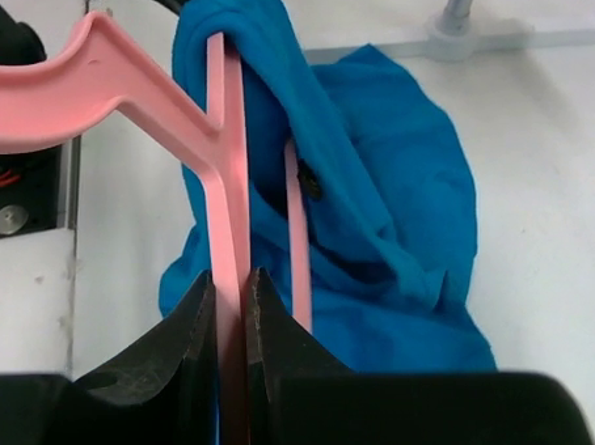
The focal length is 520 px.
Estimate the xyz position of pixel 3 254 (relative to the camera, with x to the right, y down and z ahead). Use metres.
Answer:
(-0.244, 0.027, 0.410)

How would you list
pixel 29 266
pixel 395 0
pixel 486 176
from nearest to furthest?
pixel 29 266
pixel 486 176
pixel 395 0

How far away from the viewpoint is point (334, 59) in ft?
1.840

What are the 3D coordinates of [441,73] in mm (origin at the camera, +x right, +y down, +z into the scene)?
(150, -157, 555)

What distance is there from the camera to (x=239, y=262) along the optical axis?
134 mm

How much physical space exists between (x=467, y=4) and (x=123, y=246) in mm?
412

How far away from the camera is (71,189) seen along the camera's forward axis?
454 mm

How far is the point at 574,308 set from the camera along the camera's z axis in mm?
394

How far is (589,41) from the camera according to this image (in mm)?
585

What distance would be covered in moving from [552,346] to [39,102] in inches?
14.93

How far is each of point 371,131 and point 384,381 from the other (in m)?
0.464

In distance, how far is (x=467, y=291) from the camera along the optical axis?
0.390m

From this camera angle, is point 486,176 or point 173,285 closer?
point 173,285

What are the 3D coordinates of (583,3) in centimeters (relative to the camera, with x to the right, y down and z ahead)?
(34.1, -26.2, 63.6)

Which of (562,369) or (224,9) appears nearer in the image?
(224,9)

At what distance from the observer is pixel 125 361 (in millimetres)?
81

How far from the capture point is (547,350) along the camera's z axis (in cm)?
37.5

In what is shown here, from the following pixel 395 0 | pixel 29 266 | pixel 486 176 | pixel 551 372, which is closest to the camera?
pixel 551 372

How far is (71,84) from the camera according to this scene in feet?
0.318

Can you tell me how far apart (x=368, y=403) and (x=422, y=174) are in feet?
1.420

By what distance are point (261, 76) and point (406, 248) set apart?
25.0 cm

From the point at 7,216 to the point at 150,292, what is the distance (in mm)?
154
